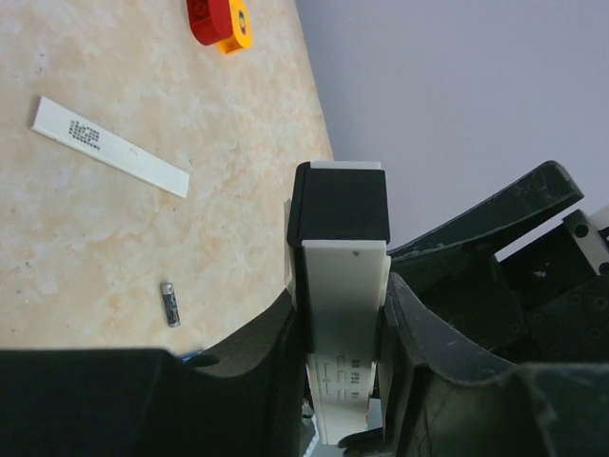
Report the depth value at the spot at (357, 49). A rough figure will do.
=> 766 mm.
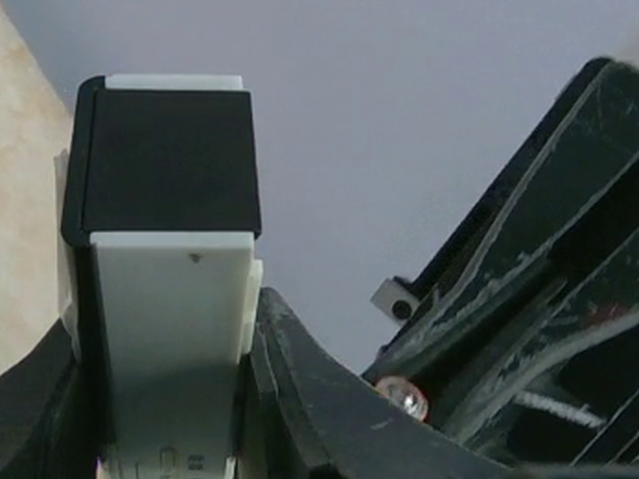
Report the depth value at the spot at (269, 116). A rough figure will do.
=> 821 mm.
